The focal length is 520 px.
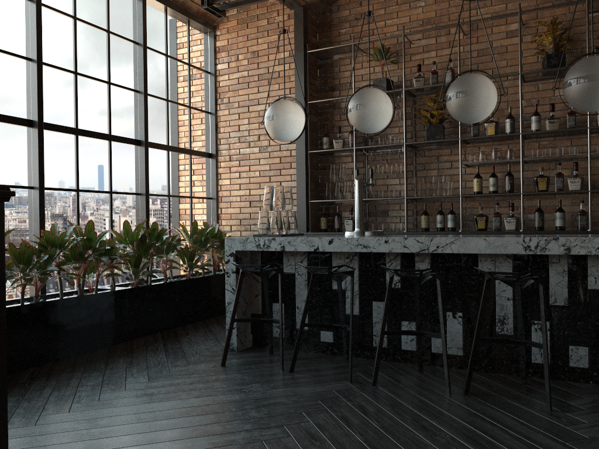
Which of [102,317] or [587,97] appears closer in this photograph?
[587,97]

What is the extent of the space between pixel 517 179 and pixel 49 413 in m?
4.61

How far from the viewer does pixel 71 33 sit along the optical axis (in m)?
4.71

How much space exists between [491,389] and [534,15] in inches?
155

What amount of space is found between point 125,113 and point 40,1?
1.25 metres

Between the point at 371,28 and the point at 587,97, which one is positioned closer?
the point at 587,97

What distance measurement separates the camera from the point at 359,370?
11.5 ft

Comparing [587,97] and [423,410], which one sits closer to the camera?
[423,410]

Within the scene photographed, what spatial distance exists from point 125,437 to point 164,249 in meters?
2.92

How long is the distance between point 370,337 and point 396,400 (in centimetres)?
87

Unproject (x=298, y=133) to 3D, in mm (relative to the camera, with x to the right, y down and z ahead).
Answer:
(-7, -739, 4185)

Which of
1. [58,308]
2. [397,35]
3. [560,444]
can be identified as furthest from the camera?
[397,35]

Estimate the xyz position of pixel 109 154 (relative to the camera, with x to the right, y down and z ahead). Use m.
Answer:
(-1.86, -0.69, 5.08)

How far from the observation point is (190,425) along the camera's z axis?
2.59 metres

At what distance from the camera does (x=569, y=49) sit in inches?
195

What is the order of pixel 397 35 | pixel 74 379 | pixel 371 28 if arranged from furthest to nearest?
pixel 371 28 > pixel 397 35 > pixel 74 379

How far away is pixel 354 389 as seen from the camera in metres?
3.11

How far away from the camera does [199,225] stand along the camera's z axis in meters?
6.32

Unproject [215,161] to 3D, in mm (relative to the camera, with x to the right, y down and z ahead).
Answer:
(-1051, -787, 6494)

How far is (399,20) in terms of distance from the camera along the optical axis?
19.2ft

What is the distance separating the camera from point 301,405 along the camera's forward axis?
285cm

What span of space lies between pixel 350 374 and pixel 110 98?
359 centimetres

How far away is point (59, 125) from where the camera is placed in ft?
15.0
